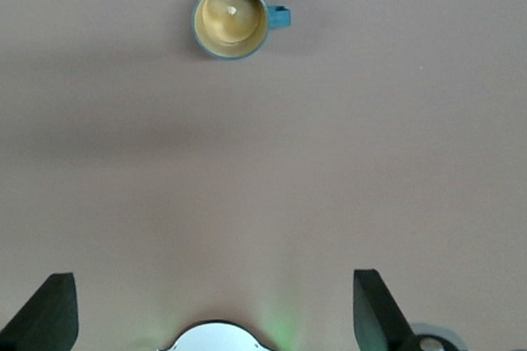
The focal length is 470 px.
The distance from the fingertips to the cup at (233, 21) is 44.7 centimeters.
